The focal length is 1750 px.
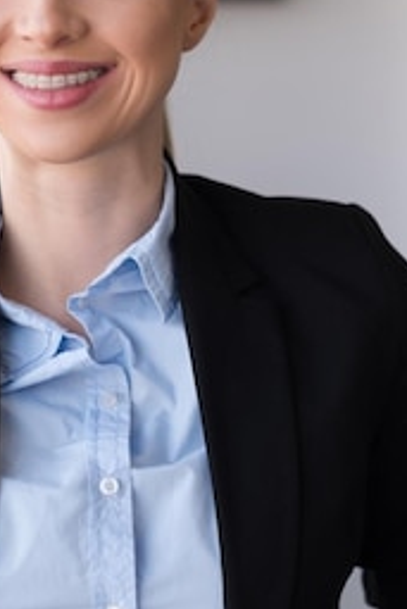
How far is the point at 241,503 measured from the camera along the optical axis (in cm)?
109

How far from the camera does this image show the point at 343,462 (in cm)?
111

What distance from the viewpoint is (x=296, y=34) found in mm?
5045

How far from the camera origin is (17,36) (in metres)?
1.11

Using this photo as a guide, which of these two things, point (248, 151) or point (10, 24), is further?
point (248, 151)

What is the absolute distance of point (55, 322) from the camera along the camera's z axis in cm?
115

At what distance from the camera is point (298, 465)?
110cm

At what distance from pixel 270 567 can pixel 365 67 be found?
413cm

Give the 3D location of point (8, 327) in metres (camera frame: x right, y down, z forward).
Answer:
(-0.13, 0.01, 1.14)

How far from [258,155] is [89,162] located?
154 inches

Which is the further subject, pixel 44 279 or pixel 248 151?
pixel 248 151

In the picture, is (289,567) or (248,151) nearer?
(289,567)

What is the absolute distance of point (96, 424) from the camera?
43.7 inches

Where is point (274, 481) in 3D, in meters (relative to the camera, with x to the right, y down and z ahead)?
(0.04, 0.11, 1.09)

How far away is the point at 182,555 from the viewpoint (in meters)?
1.10

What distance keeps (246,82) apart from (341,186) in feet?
1.40

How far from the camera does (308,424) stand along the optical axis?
1.11 m

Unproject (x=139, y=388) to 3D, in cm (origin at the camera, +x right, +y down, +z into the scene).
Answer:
(-4, 5, 113)

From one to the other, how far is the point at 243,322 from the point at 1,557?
215mm

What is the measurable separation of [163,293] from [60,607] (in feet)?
0.71

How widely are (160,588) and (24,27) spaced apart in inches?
14.2
